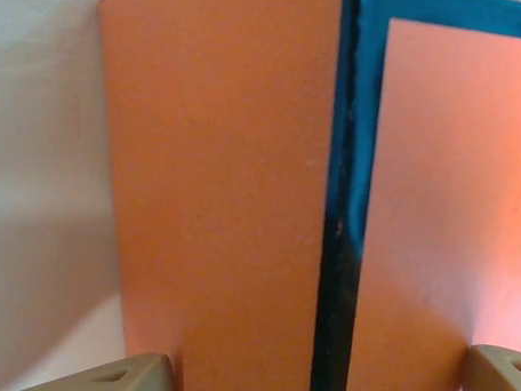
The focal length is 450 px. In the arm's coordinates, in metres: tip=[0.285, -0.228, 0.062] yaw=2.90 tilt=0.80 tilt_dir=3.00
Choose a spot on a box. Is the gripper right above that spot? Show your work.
Box: at (235, 220)
Spot straight below the gripper: (314, 367)
Gap right in the picture ≈ -0.020 m
Gap up in the picture ≈ 0.041 m
Picture right, in the arm's axes = (cos(yaw), sin(yaw)) = (cos(2.90), sin(2.90)) = (-0.971, 0.239)
Picture up, in the arm's axes = (-sin(yaw), cos(yaw)) = (-0.239, -0.971)
Move = gap right · picture right + gap up · picture up = -0.020 · (-0.971, 0.239) + 0.041 · (-0.239, -0.971) = (0.010, -0.045) m
Goal = tip + move = (0.285, -0.228) + (0.010, -0.045) = (0.295, -0.273) m
Length of the move = √(0.010² + (-0.045)²) = 0.046 m
Lined up (within 0.02 m)? 0.046 ≥ 0.02, so no
